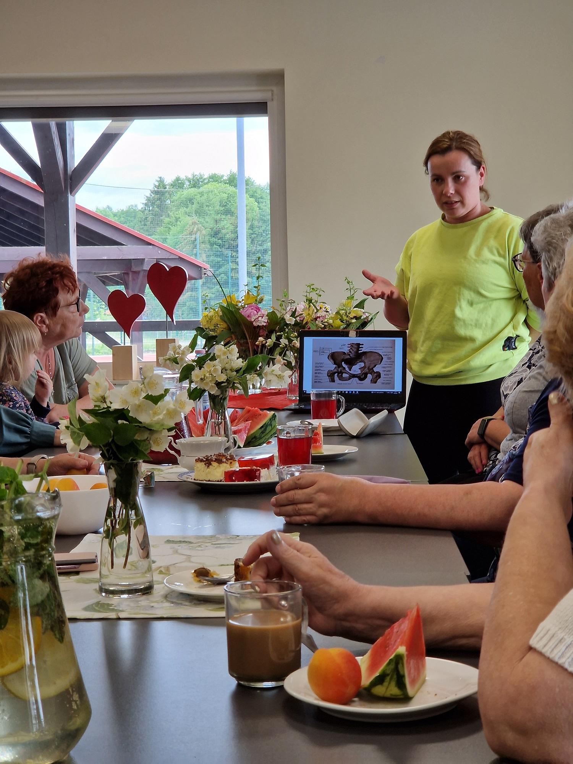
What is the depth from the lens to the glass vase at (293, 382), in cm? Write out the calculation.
Edge pixels: (296, 367), (295, 401)
Actual size across the line of sight ≈ 14.4 cm
Apparent size = √((296 - 295)² + (401 - 367)²) = 34 px
Focal length ≈ 800 px
Depth = focal length · actual size / apparent size = 800 · 14.4 / 34 = 338.8 cm
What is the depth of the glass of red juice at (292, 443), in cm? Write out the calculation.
Edge pixels: (295, 425), (295, 465)
Actual size across the line of sight ≈ 8.8 cm
Apparent size = 465 - 425 = 40 px
Depth = focal length · actual size / apparent size = 800 · 8.8 / 40 = 176.0 cm
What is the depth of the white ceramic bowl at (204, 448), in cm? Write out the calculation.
Edge pixels: (175, 446), (226, 444)
Actual size across the line of sight ≈ 12.4 cm
Apparent size = √((226 - 175)² + (446 - 444)²) = 51 px
Depth = focal length · actual size / apparent size = 800 · 12.4 / 51 = 194.5 cm
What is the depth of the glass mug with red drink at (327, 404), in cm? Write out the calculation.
Edge pixels: (310, 404), (345, 404)
Actual size across the line of sight ≈ 11.7 cm
Apparent size = 345 - 310 = 35 px
Depth = focal length · actual size / apparent size = 800 · 11.7 / 35 = 267.4 cm
